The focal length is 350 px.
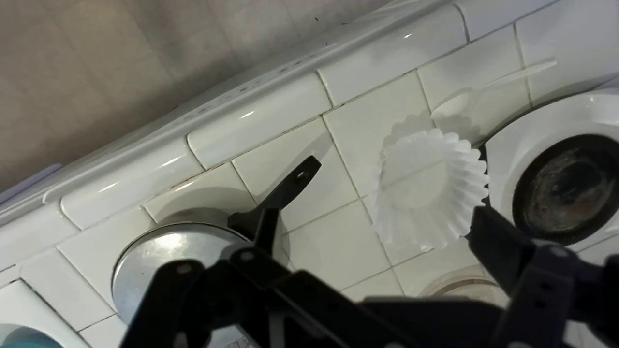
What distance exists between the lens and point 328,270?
454mm

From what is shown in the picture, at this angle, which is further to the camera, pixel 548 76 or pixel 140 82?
pixel 140 82

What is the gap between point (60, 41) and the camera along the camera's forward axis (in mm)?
1156

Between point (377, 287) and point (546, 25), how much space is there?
35.9cm

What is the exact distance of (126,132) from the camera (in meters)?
1.276

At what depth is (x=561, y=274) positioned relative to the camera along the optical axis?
9.9 cm

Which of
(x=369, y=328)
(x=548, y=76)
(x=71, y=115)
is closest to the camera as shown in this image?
(x=369, y=328)

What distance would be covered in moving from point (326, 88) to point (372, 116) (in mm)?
59

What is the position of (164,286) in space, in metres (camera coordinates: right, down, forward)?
(-0.041, 0.031, 0.100)

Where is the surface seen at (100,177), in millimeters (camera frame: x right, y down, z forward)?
(-232, 1, 389)

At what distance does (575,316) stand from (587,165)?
1.134 feet

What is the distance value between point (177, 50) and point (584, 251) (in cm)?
120.9

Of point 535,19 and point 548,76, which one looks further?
point 548,76

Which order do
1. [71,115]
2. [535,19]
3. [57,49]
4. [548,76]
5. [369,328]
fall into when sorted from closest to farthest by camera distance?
[369,328], [535,19], [548,76], [57,49], [71,115]

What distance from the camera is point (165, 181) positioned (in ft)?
1.267

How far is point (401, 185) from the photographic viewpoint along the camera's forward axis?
42.1 centimetres

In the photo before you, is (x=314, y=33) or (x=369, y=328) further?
(x=314, y=33)

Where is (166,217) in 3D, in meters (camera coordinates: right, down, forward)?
(-0.164, 0.046, 0.399)

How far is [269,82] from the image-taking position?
1.390ft

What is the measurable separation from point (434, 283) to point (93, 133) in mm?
1269

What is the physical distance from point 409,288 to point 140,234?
346 mm

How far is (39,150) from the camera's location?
1.272 m

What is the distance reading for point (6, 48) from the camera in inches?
45.14
